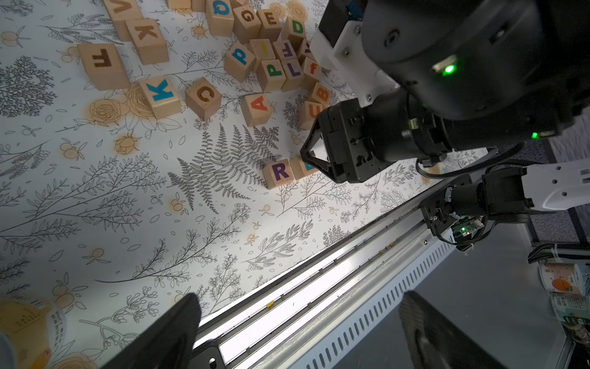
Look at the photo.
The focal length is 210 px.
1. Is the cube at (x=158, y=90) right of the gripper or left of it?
left
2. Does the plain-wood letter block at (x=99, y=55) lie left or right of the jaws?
left
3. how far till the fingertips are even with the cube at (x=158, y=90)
7.2 inches
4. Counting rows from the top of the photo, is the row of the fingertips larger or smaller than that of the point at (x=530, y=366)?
smaller
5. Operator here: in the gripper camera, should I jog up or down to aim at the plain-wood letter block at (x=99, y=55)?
up
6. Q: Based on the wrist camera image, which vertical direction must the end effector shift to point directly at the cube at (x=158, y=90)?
up
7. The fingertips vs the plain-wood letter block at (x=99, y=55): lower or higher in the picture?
lower
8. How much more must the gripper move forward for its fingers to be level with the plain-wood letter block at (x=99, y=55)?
7.0 inches
